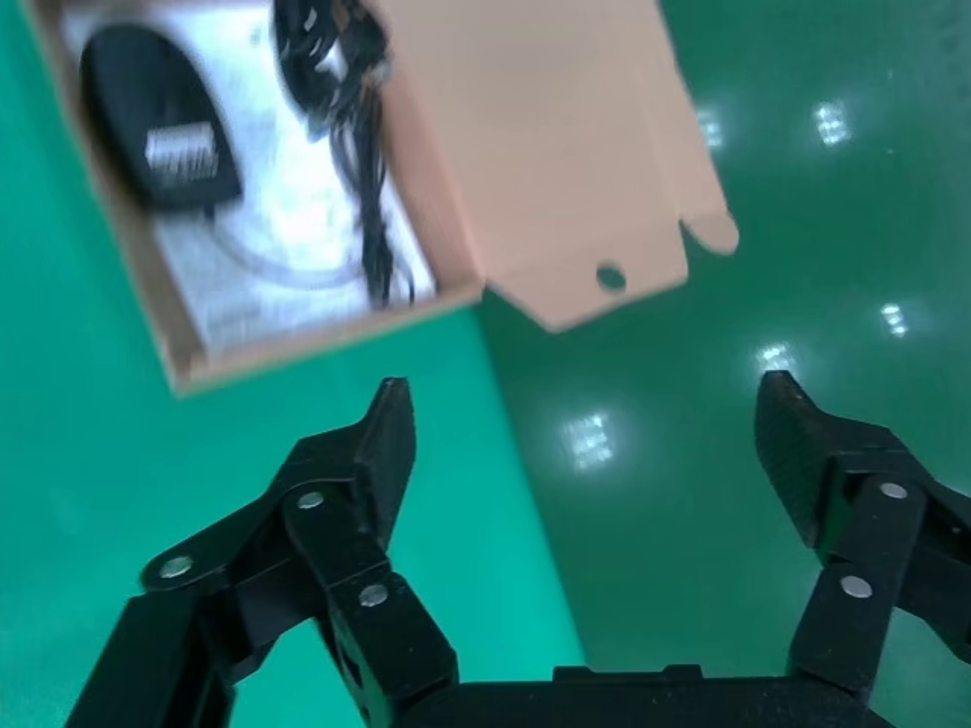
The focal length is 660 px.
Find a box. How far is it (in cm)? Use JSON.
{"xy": [199, 360], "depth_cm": 35.3}
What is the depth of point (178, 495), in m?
0.348
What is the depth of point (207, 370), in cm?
35.2
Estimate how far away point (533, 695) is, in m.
0.070
